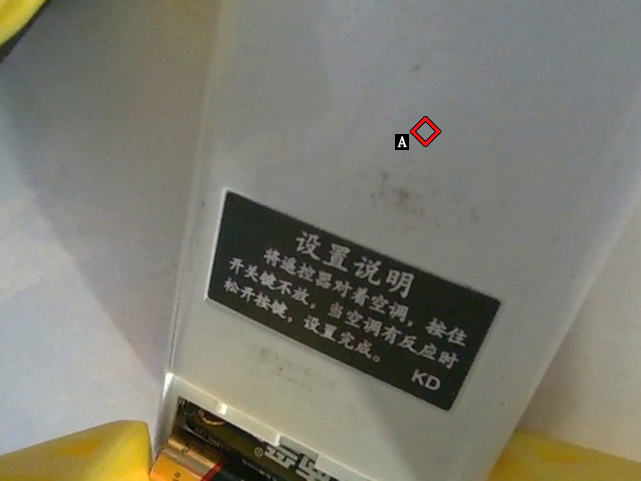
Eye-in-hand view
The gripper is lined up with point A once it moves 1 cm right and 6 cm up.
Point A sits 6 cm from the camera.
